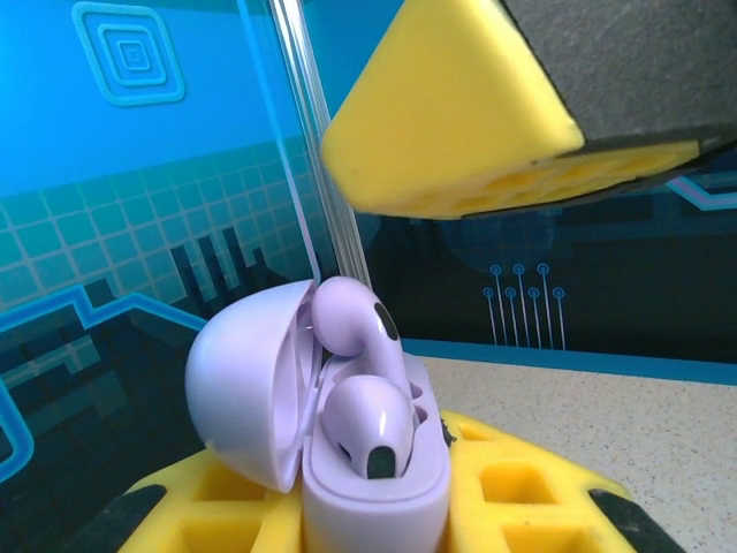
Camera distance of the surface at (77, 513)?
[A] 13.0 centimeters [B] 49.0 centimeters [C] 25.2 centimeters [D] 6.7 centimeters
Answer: [B]
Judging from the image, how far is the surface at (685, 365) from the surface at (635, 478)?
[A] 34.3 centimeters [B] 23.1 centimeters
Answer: [B]
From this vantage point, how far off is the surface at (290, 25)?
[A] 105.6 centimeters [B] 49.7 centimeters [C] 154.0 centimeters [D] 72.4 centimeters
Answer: [D]
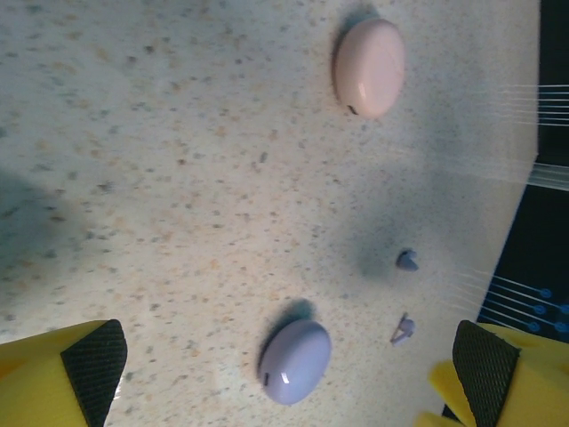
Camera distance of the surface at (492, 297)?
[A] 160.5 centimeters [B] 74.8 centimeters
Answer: [B]
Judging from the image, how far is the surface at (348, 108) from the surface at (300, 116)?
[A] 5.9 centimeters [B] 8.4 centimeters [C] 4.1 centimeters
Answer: [C]
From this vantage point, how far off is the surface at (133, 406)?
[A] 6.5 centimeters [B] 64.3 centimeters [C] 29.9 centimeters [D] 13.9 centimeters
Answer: [D]
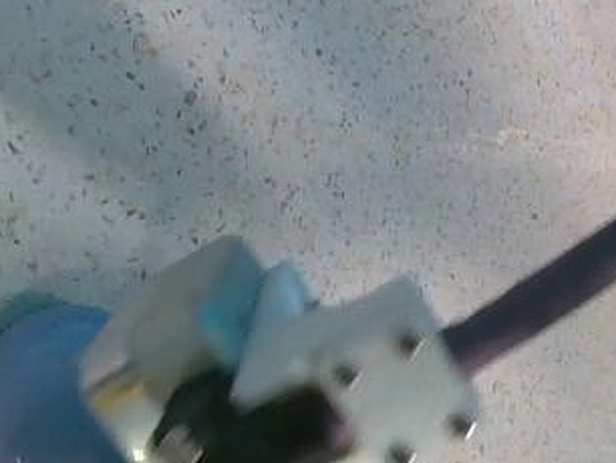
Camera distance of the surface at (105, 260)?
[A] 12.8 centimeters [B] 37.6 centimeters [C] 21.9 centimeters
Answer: [C]
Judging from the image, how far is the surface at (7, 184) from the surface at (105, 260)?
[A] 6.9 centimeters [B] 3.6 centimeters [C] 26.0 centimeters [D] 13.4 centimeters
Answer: [B]
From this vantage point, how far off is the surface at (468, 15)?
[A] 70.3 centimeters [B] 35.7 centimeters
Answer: [B]
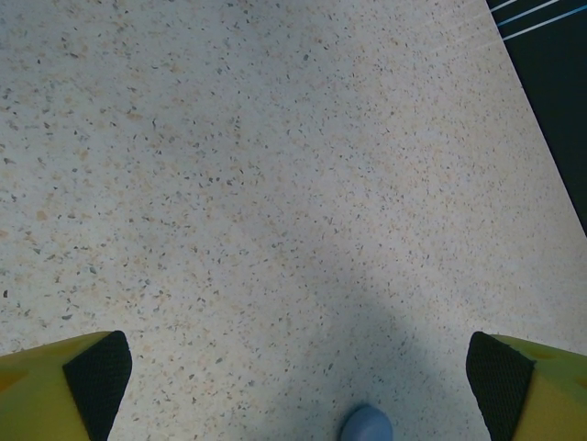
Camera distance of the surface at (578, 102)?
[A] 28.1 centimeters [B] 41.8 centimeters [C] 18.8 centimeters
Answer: [B]
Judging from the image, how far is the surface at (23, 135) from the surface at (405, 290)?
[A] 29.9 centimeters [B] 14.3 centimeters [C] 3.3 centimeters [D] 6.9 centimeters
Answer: [A]
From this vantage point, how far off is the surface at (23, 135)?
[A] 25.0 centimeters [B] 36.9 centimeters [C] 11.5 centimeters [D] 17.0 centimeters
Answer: [D]
